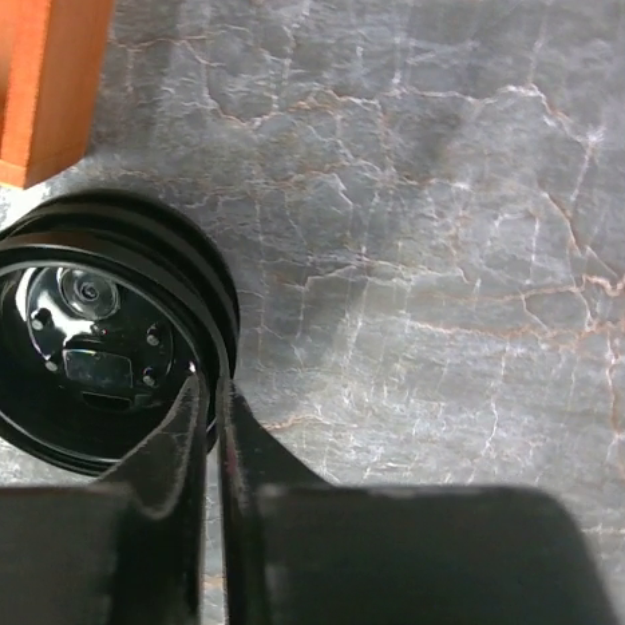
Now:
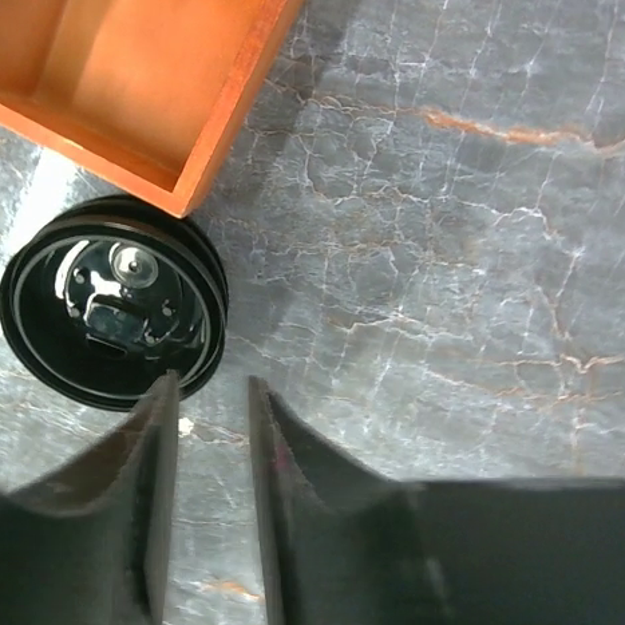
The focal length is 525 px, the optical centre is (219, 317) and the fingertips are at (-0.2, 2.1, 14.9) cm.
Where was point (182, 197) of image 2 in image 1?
[16, 161]
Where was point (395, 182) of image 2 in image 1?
[328, 83]
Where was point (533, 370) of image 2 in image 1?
[548, 300]
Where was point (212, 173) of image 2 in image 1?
[77, 116]
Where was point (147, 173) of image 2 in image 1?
out of view
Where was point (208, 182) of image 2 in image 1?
[73, 130]
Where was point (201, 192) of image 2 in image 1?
[55, 146]
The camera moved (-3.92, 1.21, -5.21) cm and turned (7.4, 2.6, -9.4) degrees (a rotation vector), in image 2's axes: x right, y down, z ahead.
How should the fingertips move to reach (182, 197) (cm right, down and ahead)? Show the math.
Same point in image 1: (16, 161)
Lens distortion: small
Without the rotation = (16, 161) rotated by (-7.4, -2.6, 9.4) degrees = (18, 198)
Disparity in x = 18 - 182 = -164 px
Pixels from centre = 18 - 219 = -201 px
Depth = (focal length × move right - pixels from centre × move ahead) / disparity = (525 × (-3.92) - (-201) × (-5.21)) / (-164) = (-2058 - 1047.21) / (-164) = -3105.21 / (-164) = 18.9 cm
Right of the camera = (x - centre x) × depth / focal length = (182 - 219) × 18.9 / 525 = -1.3 cm
Down from the camera = (y - centre y) × depth / focal length = (197 - 317) × 18.9 / 525 = -4.3 cm
Offset = (right, down, depth) - fingertips = (-1.3, -4.3, 18.9) - (-0.2, 2.1, 14.9) = (-1.1, -6.4, 4.0) cm
Between the fingers? no
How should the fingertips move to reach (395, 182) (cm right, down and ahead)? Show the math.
Same point in image 1: (328, 83)
Lens distortion: small
Without the rotation = (328, 83) rotated by (-7.4, -2.6, 9.4) degrees = (328, 179)
Disparity in x = 328 - 395 = -67 px
Pixels from centre = 328 - 219 = 109 px
Depth = (focal length × move right - pixels from centre × move ahead) / disparity = (525 × (-3.92) - 109 × (-5.21)) / (-67) = (-2058 - (-567.89)) / (-67) = -1490.11 / (-67) = 22.2 cm
Right of the camera = (x - centre x) × depth / focal length = (395 - 219) × 22.2 / 525 = 7.4 cm
Down from the camera = (y - centre y) × depth / focal length = (182 - 317) × 22.2 / 525 = -5.7 cm
Offset = (right, down, depth) - fingertips = (7.4, -5.7, 22.2) - (-0.2, 2.1, 14.9) = (7.6, -7.8, 7.3) cm
Between the fingers? no
